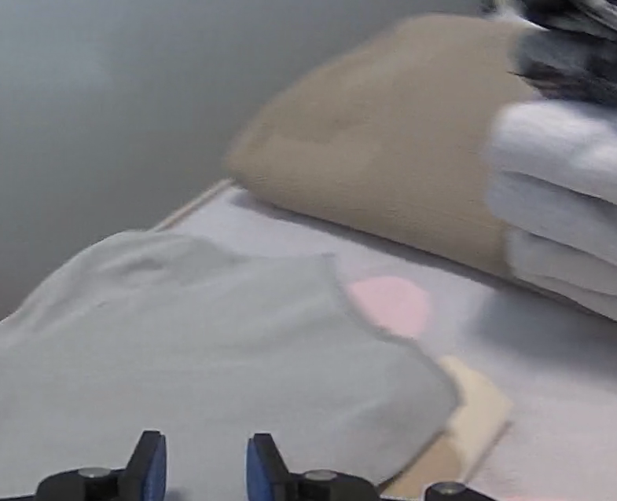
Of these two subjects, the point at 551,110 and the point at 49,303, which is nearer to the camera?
the point at 551,110

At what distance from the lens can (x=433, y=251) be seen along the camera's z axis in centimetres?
37.7

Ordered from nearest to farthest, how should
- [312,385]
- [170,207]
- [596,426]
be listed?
[312,385]
[596,426]
[170,207]

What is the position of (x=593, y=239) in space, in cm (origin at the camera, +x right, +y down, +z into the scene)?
(12.9, -0.8, 24.4)

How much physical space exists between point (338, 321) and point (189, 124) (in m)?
1.178

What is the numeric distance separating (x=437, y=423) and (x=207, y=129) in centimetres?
126.2

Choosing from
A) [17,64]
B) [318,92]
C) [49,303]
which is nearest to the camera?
[49,303]

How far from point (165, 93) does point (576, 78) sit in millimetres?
1198

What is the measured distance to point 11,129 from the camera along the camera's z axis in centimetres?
110.6

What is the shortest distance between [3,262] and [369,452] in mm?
1195

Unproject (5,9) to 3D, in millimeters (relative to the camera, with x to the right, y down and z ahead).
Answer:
(-593, -512, 1019)

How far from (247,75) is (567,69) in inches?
49.89

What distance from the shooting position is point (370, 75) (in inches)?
18.47

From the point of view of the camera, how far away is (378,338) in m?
0.251

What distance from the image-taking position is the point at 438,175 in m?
0.367

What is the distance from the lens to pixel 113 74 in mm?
1209

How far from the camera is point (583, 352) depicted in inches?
11.44

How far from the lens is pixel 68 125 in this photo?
1.183 m

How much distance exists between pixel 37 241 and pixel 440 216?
1093 mm

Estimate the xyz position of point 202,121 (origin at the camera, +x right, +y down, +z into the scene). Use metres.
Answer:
(-0.247, -0.312, 1.377)

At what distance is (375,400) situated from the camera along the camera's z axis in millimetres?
216

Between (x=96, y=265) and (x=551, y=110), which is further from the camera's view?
(x=96, y=265)

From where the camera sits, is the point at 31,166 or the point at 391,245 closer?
the point at 391,245
